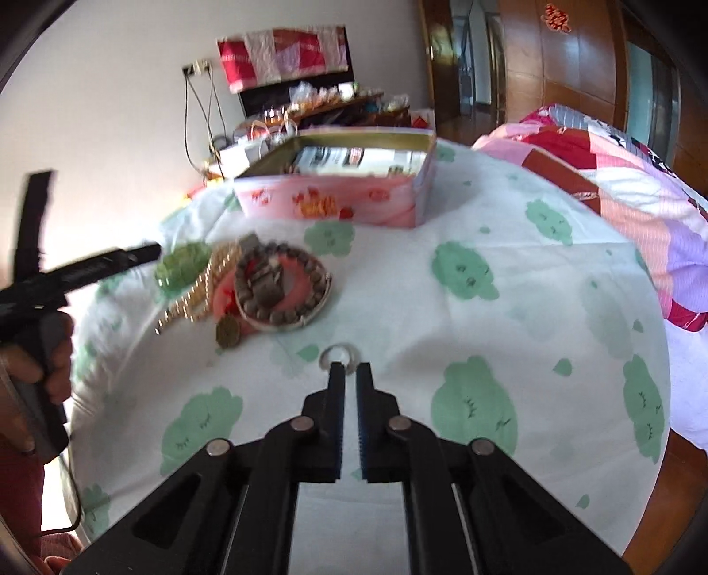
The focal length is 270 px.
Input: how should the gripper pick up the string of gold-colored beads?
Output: pinch it gently and lift slowly so the strand doesn't snag on the other jewelry or snap.
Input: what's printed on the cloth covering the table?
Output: it has green cloud-like shapes with sleepy faces and little drops on a white background.
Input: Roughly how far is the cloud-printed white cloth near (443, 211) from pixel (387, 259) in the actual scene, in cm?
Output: around 8.6 cm
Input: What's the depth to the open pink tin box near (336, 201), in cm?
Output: around 22.6 cm
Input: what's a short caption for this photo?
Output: gripper reaching for a ring
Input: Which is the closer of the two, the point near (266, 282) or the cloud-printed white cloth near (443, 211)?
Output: the point near (266, 282)
